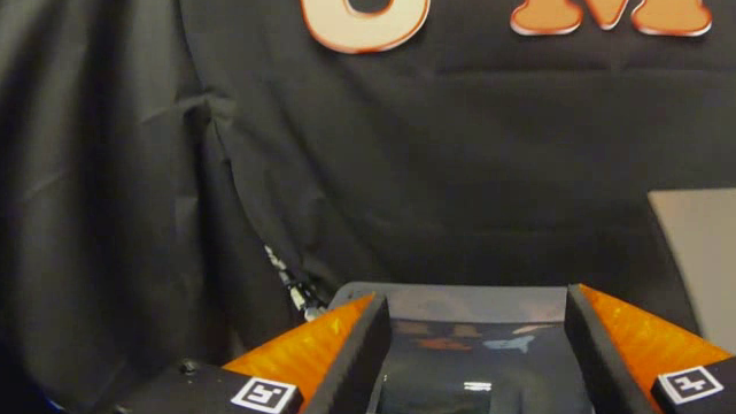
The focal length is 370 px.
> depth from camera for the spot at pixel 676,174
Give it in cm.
~49.8 cm.
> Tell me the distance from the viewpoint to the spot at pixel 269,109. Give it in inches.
~29.6 in.
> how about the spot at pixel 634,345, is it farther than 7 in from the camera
No.
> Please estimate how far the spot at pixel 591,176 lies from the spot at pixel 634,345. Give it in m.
~0.591 m.
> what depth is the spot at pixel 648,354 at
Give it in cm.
~7.8 cm.
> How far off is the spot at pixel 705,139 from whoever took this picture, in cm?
~43.8 cm.
